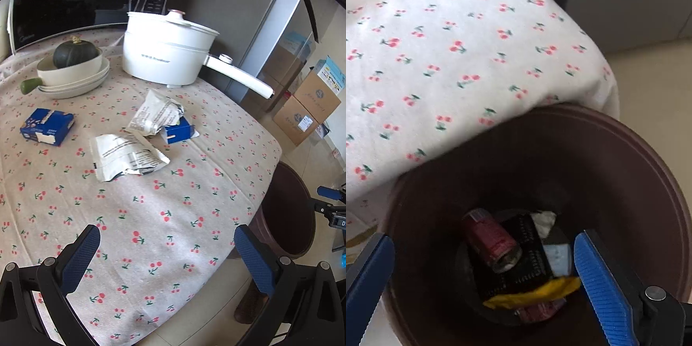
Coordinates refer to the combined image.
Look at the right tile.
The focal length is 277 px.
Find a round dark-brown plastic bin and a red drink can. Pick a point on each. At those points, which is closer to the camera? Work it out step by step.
Round dark-brown plastic bin: pixel (662, 171), depth ≈ 20.4 cm
Red drink can: pixel (491, 237), depth ≈ 33.8 cm
Depths: 20.4 < 33.8
Answer: round dark-brown plastic bin
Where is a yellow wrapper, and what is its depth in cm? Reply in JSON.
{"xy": [537, 290], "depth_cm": 31.8}
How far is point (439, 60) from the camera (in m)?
0.220
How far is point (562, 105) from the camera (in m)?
0.228
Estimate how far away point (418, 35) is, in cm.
23.3
